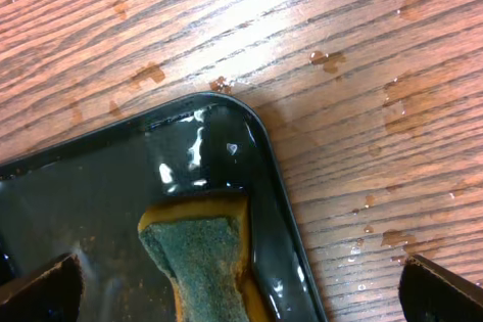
How should I move, left or right, to get my gripper in line with the green-and-yellow sponge near [207, 264]?
Compared with the jaws, the green-and-yellow sponge near [207, 264] is off to the left.
Q: how far are the fingertips from the black tray near [69, 202]?
The straight-line distance between the gripper tips and the black tray near [69, 202] is 13.8 centimeters.
How far must the jaws travel forward to reach the level of the green-and-yellow sponge near [207, 264]?
The approach-axis offset between the TCP and the green-and-yellow sponge near [207, 264] is 5.1 centimeters.
